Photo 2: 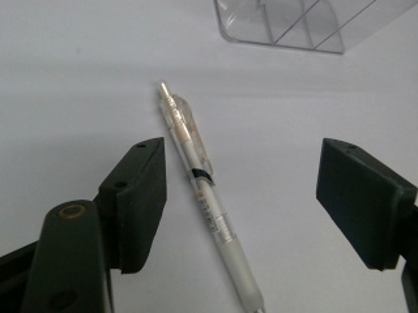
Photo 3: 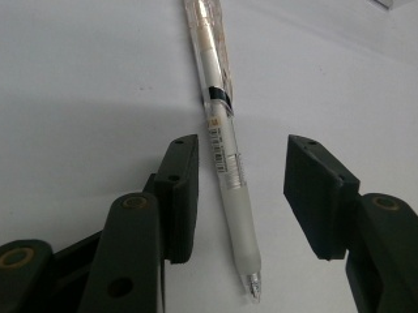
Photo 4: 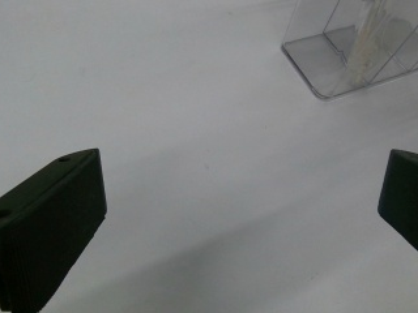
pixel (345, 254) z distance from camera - 5.7 inches
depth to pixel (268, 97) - 7.6 inches
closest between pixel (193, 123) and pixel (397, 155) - pixel (397, 155)
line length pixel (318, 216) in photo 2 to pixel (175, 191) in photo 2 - 4.1 inches
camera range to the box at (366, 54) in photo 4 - 6.6 inches
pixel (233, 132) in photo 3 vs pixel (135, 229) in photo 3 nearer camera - pixel (135, 229) in photo 3
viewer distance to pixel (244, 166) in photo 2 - 7.1 inches
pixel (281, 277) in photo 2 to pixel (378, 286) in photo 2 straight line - 3.4 inches
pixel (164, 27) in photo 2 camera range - 7.2 inches
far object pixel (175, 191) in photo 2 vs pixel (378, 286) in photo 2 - pixel (378, 286) in photo 2
